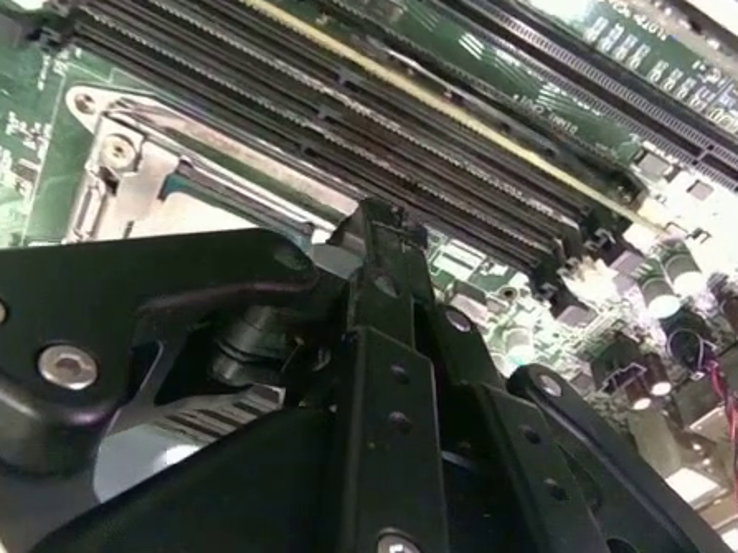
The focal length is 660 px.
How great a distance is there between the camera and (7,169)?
176mm

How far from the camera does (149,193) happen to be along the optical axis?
170mm

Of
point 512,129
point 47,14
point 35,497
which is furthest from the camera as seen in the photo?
point 512,129

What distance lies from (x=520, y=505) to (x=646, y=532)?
0.029 m

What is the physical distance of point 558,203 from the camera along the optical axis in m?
0.166

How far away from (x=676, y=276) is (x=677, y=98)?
0.157 feet

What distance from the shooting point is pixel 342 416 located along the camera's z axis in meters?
0.082

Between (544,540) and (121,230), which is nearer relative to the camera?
(544,540)

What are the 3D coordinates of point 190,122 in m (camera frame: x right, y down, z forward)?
(-0.045, -0.039, 0.162)

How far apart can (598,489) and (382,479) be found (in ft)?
0.157

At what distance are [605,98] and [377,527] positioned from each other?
0.113m

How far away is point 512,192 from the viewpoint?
0.169 metres

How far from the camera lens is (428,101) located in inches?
6.10

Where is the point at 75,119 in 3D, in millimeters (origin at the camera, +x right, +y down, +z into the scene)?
(-76, -41, 165)

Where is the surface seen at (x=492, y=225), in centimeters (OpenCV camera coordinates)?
(3.2, -1.3, 17.5)

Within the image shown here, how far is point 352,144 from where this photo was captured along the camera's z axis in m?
0.162

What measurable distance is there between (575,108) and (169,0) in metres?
0.096

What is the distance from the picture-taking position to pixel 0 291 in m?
0.071

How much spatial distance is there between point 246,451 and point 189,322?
2.4 cm

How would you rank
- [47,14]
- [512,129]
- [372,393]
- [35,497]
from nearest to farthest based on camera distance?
[35,497] → [372,393] → [47,14] → [512,129]

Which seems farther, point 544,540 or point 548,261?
point 548,261

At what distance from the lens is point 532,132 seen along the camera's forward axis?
0.528 ft
